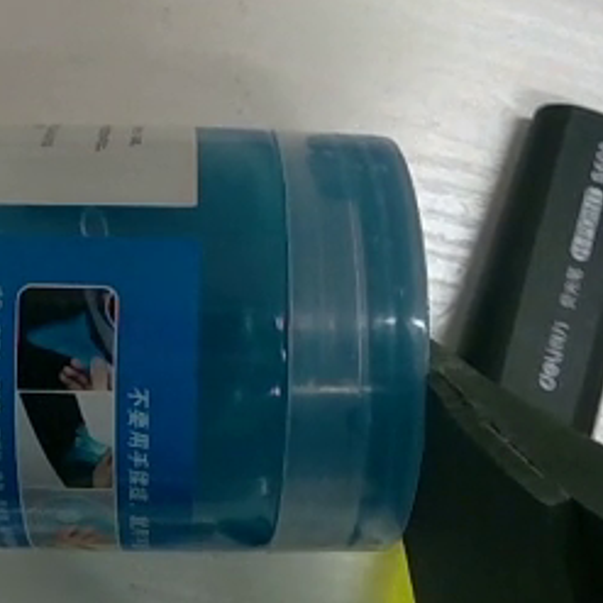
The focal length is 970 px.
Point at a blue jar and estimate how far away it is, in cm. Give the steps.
Position in the image: (147, 338)
Endpoints: (145, 548), (151, 130)
Size in the image = sqrt((151 - 145)^2 + (548 - 130)^2) = 418 px
Actual size ≈ 5.5 cm
Depth = focal length * actual size / size in the image = 970 * 5.5 / 418 = 12.8 cm
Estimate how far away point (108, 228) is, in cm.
12.1
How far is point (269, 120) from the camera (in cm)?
18.8
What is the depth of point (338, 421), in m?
0.118
